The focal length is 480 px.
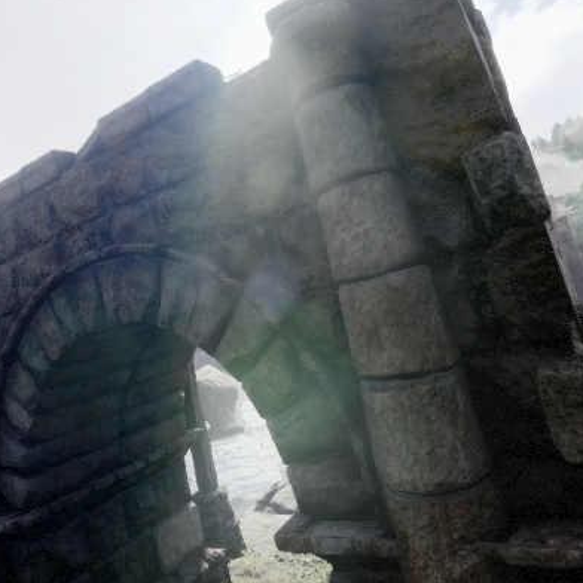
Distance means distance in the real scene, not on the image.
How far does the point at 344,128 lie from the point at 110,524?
5.89 m

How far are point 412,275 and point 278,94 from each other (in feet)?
5.76

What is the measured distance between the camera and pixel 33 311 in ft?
17.0

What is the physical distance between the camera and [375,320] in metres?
2.98

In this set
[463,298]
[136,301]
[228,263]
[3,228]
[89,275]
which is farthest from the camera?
[3,228]

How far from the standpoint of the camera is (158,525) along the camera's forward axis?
7.05 metres

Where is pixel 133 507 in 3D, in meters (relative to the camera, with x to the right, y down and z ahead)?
(-2.15, 2.85, 6.75)

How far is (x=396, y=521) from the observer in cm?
309

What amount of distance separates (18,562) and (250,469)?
17.7 metres

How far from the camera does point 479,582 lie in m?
2.85

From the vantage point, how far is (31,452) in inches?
215

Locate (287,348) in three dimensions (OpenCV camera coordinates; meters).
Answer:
(-0.04, 0.41, 3.66)

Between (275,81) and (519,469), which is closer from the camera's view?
(519,469)

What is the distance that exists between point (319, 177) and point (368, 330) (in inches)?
41.1

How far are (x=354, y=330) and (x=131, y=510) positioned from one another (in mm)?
5150

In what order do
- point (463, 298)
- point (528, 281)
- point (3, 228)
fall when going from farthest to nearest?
point (3, 228) > point (463, 298) > point (528, 281)

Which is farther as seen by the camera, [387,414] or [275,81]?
[275,81]

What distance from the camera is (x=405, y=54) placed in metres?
3.04

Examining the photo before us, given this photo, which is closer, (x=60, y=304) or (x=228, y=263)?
(x=228, y=263)

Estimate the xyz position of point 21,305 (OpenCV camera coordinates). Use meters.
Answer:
(-3.11, 0.14, 5.39)

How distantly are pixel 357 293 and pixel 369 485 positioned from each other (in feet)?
4.21

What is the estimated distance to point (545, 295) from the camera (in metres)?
2.78

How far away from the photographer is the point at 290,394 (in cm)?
368
